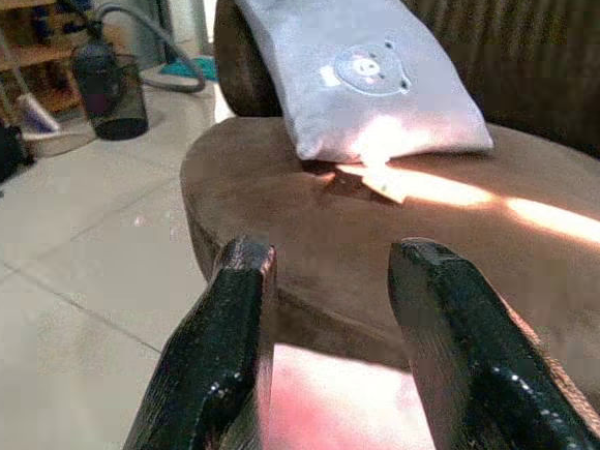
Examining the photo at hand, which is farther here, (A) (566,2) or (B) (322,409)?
(A) (566,2)

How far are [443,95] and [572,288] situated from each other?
249 millimetres

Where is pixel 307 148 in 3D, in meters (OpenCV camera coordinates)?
(0.008, -0.079, 0.432)

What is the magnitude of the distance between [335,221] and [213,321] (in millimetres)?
384

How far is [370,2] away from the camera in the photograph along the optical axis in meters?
0.502

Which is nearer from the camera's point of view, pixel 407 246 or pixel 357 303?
pixel 407 246

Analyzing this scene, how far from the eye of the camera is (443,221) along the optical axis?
43.3 centimetres

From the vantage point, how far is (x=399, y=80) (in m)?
0.456

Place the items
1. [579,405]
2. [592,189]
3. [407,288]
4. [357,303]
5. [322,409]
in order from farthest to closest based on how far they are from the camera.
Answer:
[592,189] → [357,303] → [322,409] → [407,288] → [579,405]

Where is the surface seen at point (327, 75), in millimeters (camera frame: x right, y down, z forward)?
(29, -161, 449)

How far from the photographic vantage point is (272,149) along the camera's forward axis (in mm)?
570

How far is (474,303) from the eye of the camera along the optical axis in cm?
6.8

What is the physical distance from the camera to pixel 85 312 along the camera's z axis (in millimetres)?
867

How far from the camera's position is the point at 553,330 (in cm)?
35.0

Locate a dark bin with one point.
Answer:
(112, 91)

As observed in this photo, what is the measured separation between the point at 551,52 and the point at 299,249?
0.535 metres

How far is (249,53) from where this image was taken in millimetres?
671

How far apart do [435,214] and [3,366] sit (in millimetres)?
815
